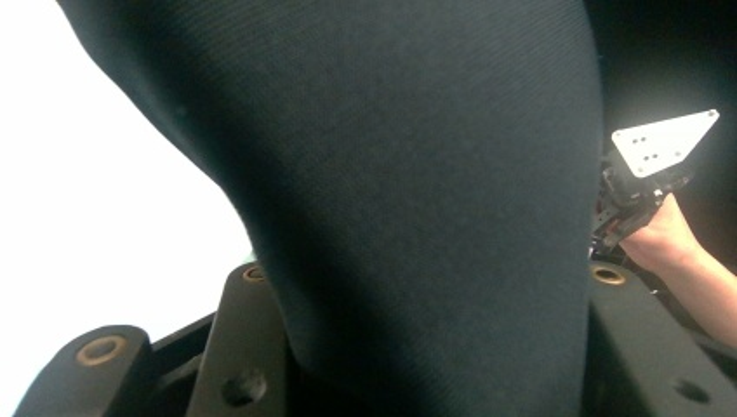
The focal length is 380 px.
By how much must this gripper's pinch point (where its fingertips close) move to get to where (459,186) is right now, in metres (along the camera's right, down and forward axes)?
(0.002, -0.005, -0.064)

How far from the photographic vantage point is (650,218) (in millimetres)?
365

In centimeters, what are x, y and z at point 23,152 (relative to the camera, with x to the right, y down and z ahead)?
(-22.0, -3.6, 23.8)

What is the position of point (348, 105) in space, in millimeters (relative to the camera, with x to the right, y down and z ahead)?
(-2, -12, 43)

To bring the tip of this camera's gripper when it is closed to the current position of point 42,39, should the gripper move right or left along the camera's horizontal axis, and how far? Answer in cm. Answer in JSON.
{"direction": "left", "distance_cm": 23.5}

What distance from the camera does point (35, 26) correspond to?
0.258 meters

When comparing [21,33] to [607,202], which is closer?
[21,33]

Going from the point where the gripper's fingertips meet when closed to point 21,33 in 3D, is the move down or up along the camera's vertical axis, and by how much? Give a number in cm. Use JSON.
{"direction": "up", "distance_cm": 12.0}

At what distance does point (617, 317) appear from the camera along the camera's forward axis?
2.57 inches

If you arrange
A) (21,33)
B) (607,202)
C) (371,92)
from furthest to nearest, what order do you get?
(607,202)
(21,33)
(371,92)

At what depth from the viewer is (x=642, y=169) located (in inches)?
13.43

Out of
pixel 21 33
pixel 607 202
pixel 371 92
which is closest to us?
pixel 371 92

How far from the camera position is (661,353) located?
5.8 cm

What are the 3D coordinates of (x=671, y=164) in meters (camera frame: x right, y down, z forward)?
(0.269, -0.040, 0.331)

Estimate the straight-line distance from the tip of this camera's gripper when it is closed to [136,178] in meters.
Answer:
0.243

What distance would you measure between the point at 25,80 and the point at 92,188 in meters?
0.082

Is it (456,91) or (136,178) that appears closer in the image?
(456,91)

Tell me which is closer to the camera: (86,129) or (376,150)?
(376,150)

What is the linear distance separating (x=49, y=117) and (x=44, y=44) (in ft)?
0.176

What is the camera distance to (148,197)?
0.900 ft

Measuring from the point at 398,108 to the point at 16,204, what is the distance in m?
0.286

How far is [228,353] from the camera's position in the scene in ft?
0.204

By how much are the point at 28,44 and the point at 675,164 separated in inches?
20.17

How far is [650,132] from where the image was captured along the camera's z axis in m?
0.346

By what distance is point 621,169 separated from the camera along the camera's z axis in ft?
1.188

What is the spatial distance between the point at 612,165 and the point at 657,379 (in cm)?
38.2

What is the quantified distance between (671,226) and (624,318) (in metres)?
0.420
